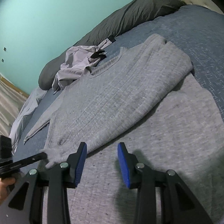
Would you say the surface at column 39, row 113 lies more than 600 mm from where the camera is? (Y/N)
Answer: Y
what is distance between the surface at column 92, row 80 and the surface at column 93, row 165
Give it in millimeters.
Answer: ~302 mm
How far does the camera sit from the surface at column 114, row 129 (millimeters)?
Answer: ~181 mm
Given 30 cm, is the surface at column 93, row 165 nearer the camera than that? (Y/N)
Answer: Y
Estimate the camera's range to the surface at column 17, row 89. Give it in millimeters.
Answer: ~1426 mm
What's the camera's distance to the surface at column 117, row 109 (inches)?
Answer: ~8.1 in
